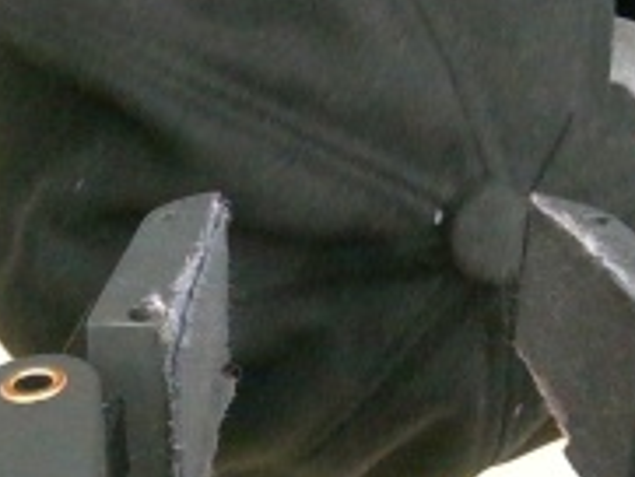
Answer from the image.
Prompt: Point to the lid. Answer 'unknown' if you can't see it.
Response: unknown

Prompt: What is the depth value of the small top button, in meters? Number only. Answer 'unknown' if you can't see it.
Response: 0.15

